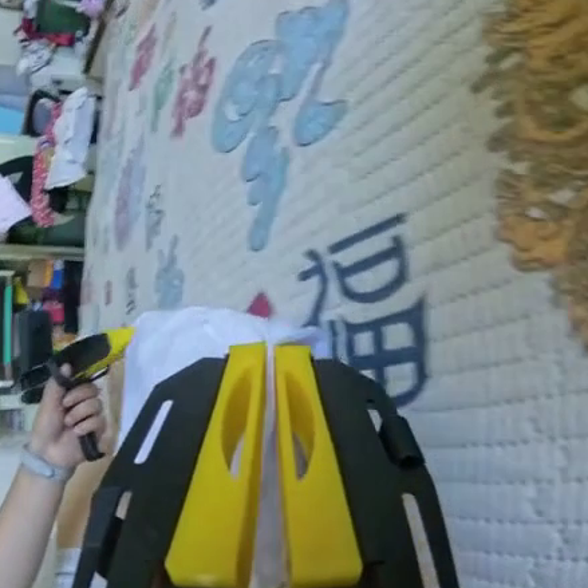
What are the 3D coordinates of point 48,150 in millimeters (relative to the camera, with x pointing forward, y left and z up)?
(1694, 1273, 812)

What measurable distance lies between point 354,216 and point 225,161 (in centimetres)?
18.1

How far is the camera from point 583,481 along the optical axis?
10.4 centimetres

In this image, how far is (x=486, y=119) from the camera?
0.492ft

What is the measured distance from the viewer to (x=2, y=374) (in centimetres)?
213.0

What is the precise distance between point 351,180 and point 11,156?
3.191 m

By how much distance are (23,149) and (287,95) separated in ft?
10.257

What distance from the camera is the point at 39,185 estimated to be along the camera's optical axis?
1.662m

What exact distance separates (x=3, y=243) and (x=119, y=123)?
2156 millimetres

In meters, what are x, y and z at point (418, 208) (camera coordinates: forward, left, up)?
(0.179, -0.061, 0.043)

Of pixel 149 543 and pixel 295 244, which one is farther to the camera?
pixel 295 244

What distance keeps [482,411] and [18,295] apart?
319.2 centimetres

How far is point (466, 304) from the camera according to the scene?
155 mm

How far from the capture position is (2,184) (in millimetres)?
1763

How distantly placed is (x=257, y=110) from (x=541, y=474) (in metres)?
0.314

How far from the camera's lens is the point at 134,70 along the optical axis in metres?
0.754

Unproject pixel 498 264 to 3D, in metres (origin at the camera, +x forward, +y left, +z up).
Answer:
(0.145, -0.085, 0.014)

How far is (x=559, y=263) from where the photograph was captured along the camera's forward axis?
12.5 cm

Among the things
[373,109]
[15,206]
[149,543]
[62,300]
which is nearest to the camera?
[149,543]

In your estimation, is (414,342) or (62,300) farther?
(62,300)

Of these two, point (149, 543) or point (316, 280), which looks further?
point (316, 280)

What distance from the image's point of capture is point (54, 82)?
1.888 meters

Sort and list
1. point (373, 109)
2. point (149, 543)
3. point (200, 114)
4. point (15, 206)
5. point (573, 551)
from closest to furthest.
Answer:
point (149, 543) → point (573, 551) → point (373, 109) → point (200, 114) → point (15, 206)
